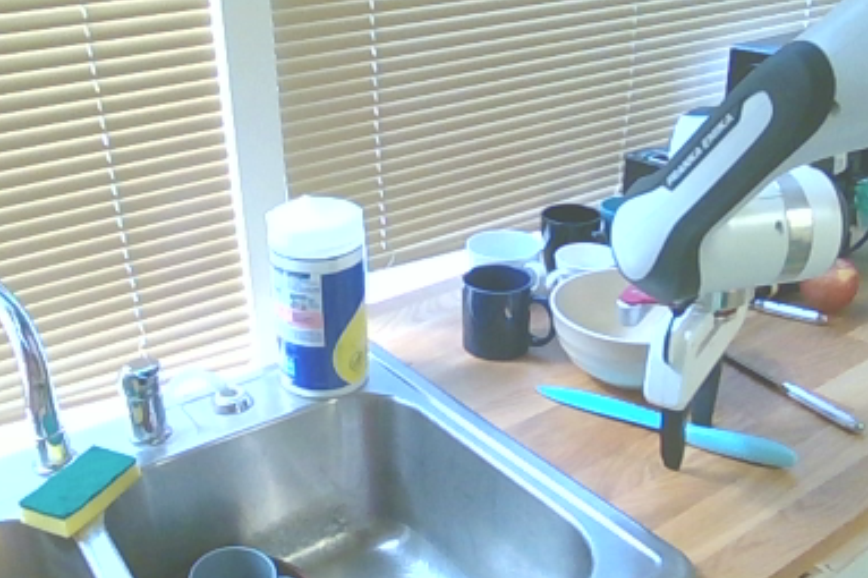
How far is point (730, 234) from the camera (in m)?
0.672
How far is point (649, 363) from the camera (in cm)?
79.6
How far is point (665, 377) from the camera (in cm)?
79.0
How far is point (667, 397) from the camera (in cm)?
79.4
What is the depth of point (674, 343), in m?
0.780
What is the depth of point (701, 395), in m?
0.929
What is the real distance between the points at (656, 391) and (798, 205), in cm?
20.8
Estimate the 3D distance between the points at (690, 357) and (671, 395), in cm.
3.7
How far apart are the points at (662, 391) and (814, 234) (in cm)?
19.1
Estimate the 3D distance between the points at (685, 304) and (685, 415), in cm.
11.9
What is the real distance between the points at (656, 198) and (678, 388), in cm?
20.4
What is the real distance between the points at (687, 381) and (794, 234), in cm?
17.7
